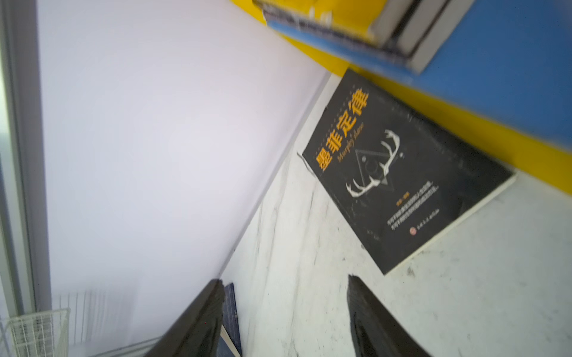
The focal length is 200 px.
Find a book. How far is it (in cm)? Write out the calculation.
Position in the image: (404, 179)
Edges: (342, 77), (450, 227)
Apparent size = √((450 - 342)² + (227 - 77)²) = 185 px
Real size ≈ 21.0 cm
Distance from the camera = focal length · real size / apparent size = 200 · 21.0 / 185 = 22.7 cm
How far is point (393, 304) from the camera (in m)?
0.228
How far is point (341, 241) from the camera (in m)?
0.290
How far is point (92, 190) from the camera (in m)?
0.331
